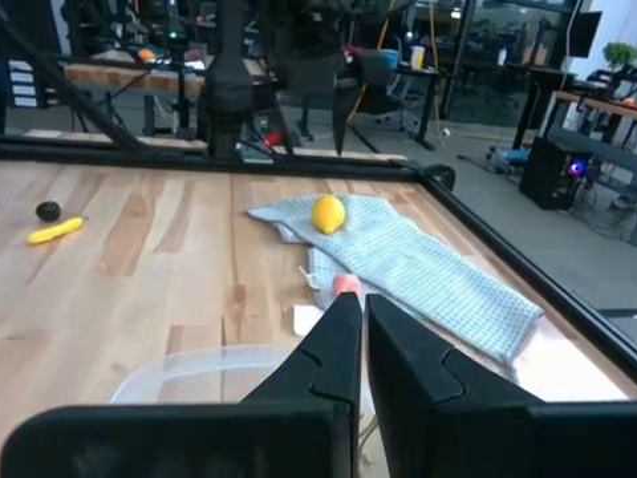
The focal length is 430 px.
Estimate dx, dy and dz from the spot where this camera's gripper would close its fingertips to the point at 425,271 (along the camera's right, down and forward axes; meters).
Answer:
(0.114, 0.021, 0.403)

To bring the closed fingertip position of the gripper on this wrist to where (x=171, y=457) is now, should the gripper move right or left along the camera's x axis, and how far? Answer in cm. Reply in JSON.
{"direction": "left", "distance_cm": 2.6}

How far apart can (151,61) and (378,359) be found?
194.0 cm

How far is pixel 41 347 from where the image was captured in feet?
1.116

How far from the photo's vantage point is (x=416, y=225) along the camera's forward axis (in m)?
0.645

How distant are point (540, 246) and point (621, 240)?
771mm

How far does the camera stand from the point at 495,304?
456 millimetres

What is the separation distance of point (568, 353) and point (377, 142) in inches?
171.21

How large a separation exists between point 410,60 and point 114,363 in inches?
184.84

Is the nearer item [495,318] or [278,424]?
[278,424]

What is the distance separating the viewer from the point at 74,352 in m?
0.340

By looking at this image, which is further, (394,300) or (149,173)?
(149,173)

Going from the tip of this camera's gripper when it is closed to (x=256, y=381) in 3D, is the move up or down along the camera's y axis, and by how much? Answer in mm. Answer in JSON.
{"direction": "down", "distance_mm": 85}

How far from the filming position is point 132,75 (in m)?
1.638

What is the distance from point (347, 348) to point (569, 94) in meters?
4.138

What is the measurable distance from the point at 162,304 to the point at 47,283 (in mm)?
114

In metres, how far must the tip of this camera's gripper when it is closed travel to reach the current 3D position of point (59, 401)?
0.284

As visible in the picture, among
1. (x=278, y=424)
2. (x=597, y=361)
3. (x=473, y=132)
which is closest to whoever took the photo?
(x=278, y=424)

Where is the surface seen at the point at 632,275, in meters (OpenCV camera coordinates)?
(1.957, 0.227, 2.611)

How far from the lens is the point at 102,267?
0.450 metres

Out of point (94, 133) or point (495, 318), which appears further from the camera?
point (94, 133)

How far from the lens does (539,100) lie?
176.43 inches

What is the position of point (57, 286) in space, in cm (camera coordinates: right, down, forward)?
(-24.6, 4.4, 41.1)

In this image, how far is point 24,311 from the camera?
376mm

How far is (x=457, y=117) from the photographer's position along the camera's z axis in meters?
4.990

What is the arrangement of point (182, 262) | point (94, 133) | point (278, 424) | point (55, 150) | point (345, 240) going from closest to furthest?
1. point (278, 424)
2. point (182, 262)
3. point (345, 240)
4. point (55, 150)
5. point (94, 133)

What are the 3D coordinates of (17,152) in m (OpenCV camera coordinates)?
(-0.474, -0.137, 0.686)
